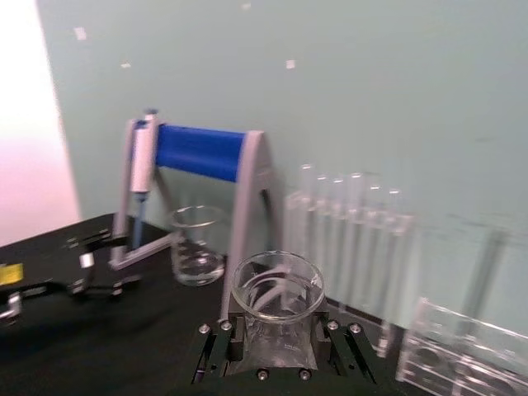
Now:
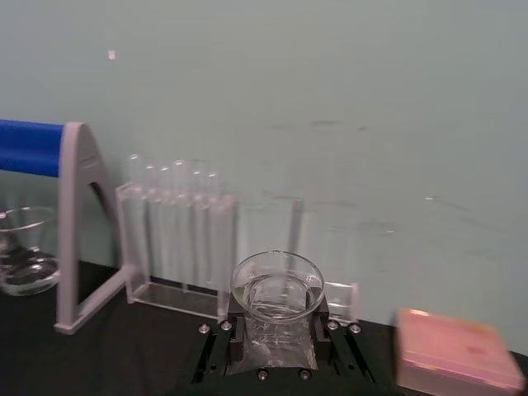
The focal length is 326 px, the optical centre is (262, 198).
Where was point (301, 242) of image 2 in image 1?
[498, 279]
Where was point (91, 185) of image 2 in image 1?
[261, 192]
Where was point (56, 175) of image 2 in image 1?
[234, 180]
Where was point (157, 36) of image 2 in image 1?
[341, 42]
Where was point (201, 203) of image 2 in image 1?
[374, 220]
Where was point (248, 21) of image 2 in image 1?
[457, 14]
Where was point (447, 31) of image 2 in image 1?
out of view
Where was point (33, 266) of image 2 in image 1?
[199, 260]
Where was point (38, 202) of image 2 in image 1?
[206, 202]
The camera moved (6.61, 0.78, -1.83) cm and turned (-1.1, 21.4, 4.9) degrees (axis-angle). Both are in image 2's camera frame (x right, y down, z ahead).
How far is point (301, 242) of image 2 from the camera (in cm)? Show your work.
In image 1: (498, 279)
Lens distortion: small
With the camera's turn undone = (498, 279) rotated by (1.1, -21.4, -4.9) degrees = (350, 247)
Shift in x = 350 - 301 = 49 px
Pixels from centre = 350 - 262 = 88 px
Depth = (focal length * move right - pixels from centre * move ahead) / shift = (326 * 6.61 - 88 * (-1.83)) / 49 = (2154.86 - (-161.04)) / 49 = 2315.9 / 49 = 47.3 cm
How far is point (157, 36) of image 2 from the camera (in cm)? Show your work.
In image 1: (341, 42)
Lens distortion: small
With the camera's turn undone = (341, 42) rotated by (1.1, -21.4, -4.9) degrees = (204, 35)
Shift in x = 204 - 157 = 47 px
Pixels from centre = 204 - 262 = -58 px
Depth = (focal length * move right - pixels from centre * move ahead) / shift = (326 * 6.61 - (-58) * (-1.83)) / 47 = (2154.86 - 106.14) / 47 = 2048.72 / 47 = 43.6 cm
